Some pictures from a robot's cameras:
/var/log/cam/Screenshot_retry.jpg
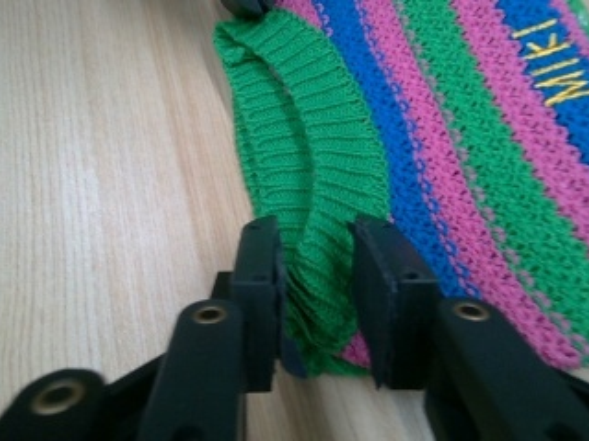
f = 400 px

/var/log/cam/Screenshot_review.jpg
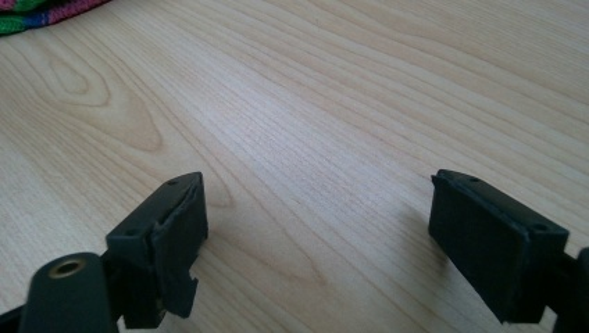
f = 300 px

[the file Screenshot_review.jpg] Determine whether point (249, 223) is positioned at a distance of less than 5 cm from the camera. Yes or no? No
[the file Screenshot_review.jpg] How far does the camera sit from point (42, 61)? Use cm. 15
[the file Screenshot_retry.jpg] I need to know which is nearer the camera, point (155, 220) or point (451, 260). point (451, 260)
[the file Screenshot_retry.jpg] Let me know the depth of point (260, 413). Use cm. 11
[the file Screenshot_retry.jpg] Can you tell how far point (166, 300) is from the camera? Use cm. 12
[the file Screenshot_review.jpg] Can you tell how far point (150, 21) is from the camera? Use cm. 16
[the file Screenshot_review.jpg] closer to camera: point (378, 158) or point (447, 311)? point (447, 311)
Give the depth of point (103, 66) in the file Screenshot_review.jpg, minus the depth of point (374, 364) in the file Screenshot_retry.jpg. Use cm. 6
